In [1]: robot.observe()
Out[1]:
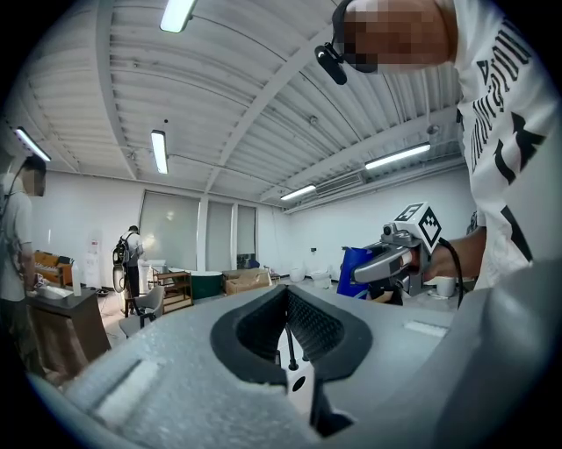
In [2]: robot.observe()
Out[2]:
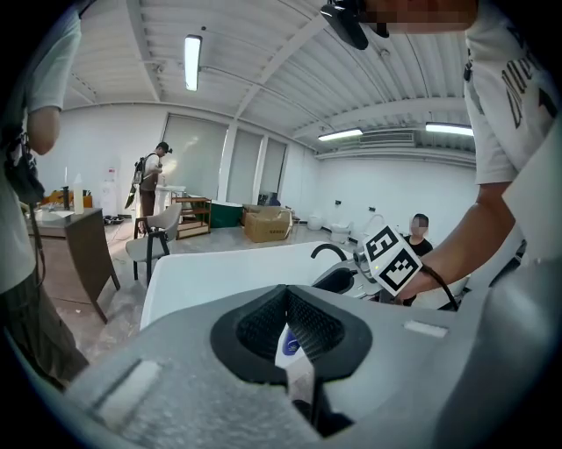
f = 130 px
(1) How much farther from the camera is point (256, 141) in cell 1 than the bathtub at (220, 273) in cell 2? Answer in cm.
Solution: 128cm
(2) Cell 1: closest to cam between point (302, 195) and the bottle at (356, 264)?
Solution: The bottle at (356, 264)
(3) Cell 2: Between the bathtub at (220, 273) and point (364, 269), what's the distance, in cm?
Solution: 82cm
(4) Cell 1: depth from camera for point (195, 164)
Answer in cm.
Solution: 245cm
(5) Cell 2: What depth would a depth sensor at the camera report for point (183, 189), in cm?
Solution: 257cm
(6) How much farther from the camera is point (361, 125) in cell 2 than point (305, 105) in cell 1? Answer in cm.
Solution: 106cm
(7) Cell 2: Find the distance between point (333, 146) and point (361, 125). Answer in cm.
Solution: 155cm
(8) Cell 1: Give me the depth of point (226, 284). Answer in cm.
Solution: 276cm
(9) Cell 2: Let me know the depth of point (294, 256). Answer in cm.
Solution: 106cm
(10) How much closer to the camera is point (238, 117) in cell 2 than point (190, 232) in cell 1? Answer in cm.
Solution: 58cm
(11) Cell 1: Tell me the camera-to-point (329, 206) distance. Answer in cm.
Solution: 424cm
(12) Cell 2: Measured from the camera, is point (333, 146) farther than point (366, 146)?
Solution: Yes
